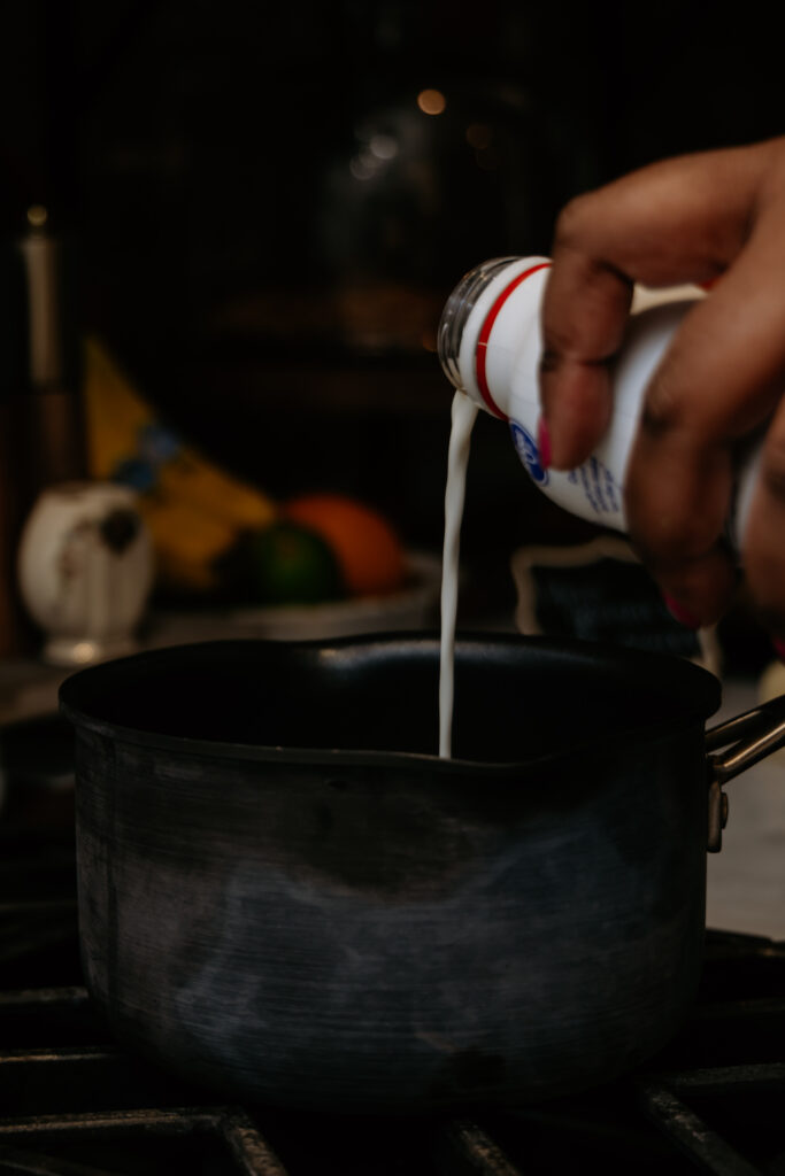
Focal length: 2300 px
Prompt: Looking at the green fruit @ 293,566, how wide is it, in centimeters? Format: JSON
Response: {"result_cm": 5.7}

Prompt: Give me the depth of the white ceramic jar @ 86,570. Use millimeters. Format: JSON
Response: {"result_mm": 1132}

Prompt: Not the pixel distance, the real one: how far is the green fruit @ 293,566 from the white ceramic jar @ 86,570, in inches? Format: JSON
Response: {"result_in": 5.5}

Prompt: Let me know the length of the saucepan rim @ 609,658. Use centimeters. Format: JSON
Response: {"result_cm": 19.5}

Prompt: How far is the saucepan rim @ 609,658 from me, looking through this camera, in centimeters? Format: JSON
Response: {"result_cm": 71.8}

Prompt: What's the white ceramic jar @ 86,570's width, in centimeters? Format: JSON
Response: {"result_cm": 6.7}

